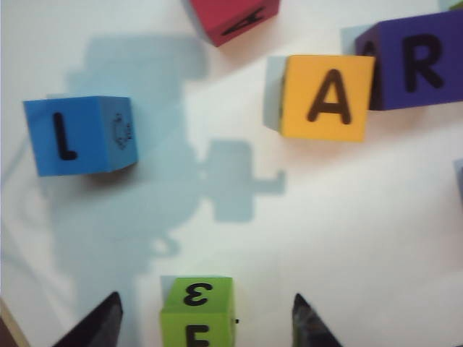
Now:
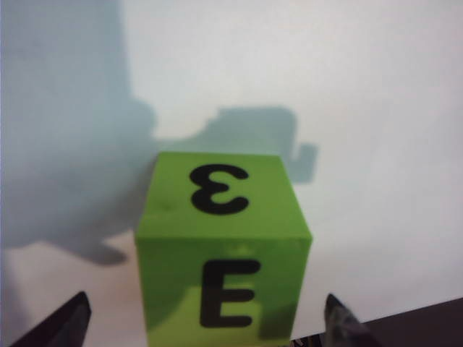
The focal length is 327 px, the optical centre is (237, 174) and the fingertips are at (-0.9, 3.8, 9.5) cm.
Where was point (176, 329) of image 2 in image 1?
out of view
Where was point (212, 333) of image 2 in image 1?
out of view
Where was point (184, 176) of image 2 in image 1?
[183, 289]
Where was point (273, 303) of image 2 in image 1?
out of view
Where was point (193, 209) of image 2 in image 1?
[183, 304]
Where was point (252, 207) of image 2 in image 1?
[208, 302]
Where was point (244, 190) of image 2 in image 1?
[207, 295]
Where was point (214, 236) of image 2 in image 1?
[188, 314]
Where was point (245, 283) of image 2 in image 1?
[204, 336]
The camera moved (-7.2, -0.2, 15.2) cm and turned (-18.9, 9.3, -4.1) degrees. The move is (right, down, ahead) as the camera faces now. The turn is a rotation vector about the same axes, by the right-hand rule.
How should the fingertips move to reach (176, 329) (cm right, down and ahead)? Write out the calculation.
In image 1: out of view, so can't triangulate
Estimated depth ≈ 10.7 cm
Right of the camera = (x − centre x) × depth ÷ focal length = (176 − 237) × 10.7 ÷ 327 = -2.0 cm
Down from the camera = (y − centre y) × depth ÷ focal length = (329 − 174) × 10.7 ÷ 327 = 5.1 cm
Offset = (right, down, depth) − fingertips = (-2.0, 5.1, 10.7) − (-0.9, 3.8, 9.5) = (-1.1, 1.3, 1.2) cm
Between the fingers? maybe
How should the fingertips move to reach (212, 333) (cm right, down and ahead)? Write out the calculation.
In image 1: out of view, so can't triangulate
Estimated depth ≈ 10.9 cm
Right of the camera = (x − centre x) × depth ÷ focal length = (212 − 237) × 10.9 ÷ 327 = -0.8 cm
Down from the camera = (y − centre y) × depth ÷ focal length = (333 − 174) × 10.9 ÷ 327 = 5.3 cm
Offset = (right, down, depth) − fingertips = (-0.8, 5.3, 10.9) − (-0.9, 3.8, 9.5) = (0.1, 1.5, 1.4) cm
Between the fingers? no
